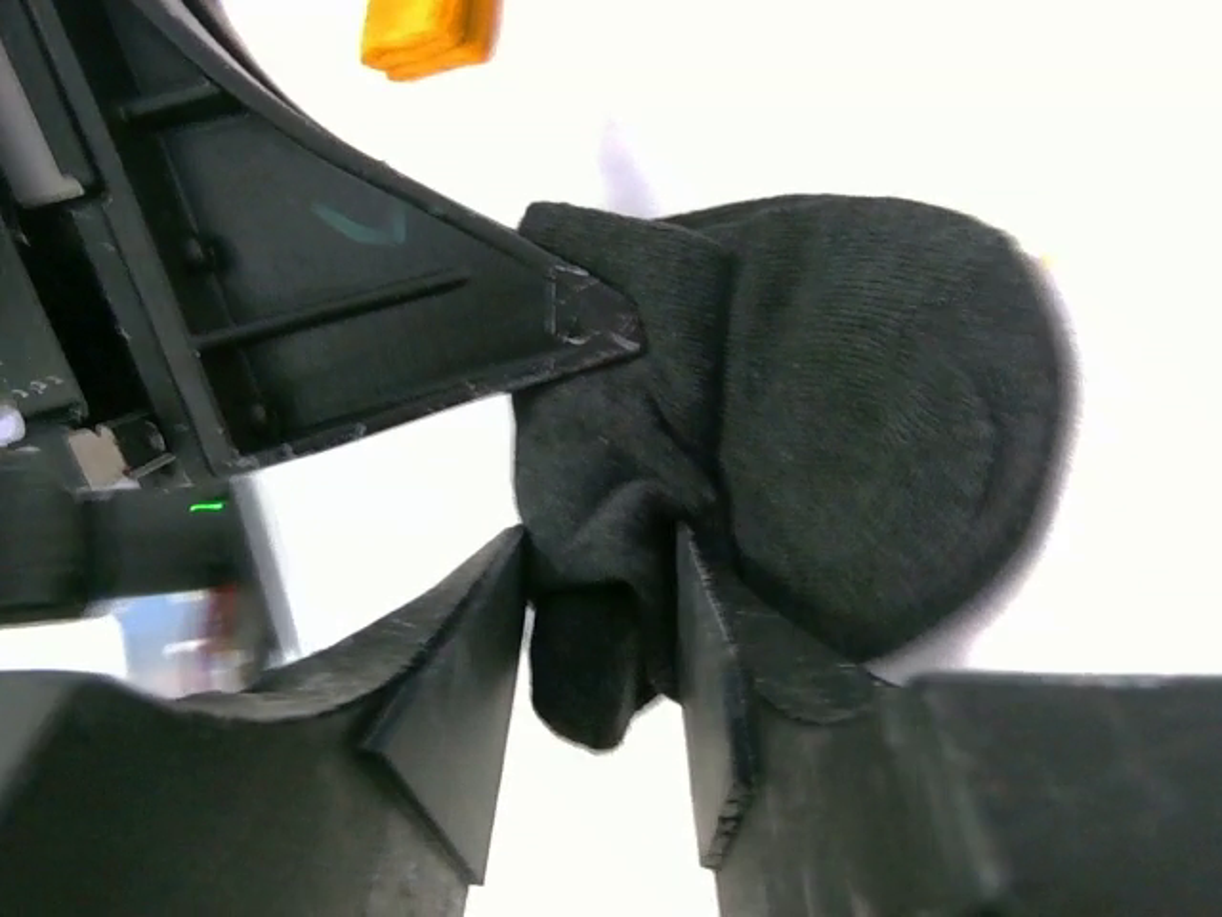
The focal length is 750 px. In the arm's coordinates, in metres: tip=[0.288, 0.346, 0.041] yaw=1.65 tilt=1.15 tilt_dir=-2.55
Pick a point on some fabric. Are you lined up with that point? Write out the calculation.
Fabric: pixel (842, 405)
Where the gripper would land if lowered straight down: (599, 547)
Offset right in the image: about 0.045 m
Offset up in the image: about 0.026 m
Image right, in the arm's axes = (cos(yaw), sin(yaw)) = (cos(1.65), sin(1.65)) = (-0.079, 0.997)
Image up, in the arm's axes = (-sin(yaw), cos(yaw)) = (-0.997, -0.079)
Move = offset right * image right + offset up * image up = 0.045 * (-0.079, 0.997) + 0.026 * (-0.997, -0.079) = (-0.029, 0.043) m
Goal = tip + move = (0.288, 0.346) + (-0.029, 0.043) = (0.259, 0.389) m
Length of the move = sqrt((-0.029)^2 + 0.043^2) = 0.052 m
Lined up (within 0.02 m)? 0.052 >= 0.02, so no
